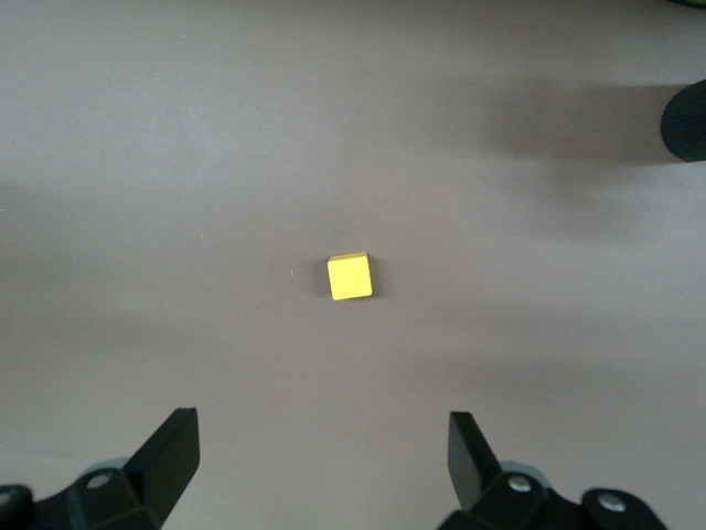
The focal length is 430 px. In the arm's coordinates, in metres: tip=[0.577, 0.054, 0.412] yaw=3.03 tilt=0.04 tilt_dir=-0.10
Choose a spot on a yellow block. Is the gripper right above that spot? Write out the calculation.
Yellow block: at (349, 271)
Going straight down, the gripper lands at: (356, 281)
Offset right in the picture ≈ -0.009 m
Offset up in the picture ≈ 0.012 m
Picture right, in the arm's axes = (cos(yaw), sin(yaw)) = (cos(3.03), sin(3.03)) = (-0.994, 0.111)
Picture up, in the arm's axes = (-sin(yaw), cos(yaw)) = (-0.111, -0.994)
Move = offset right * picture right + offset up * picture up = -0.009 * (-0.994, 0.111) + 0.012 * (-0.111, -0.994) = (0.008, -0.013) m
Target = tip + move = (0.577, 0.054) + (0.008, -0.013) = (0.585, 0.041) m
Distance to move = sqrt(0.008^2 + (-0.013)^2) = 0.015 m
Lined up (within 0.02 m)? 0.015 < 0.02, so yes
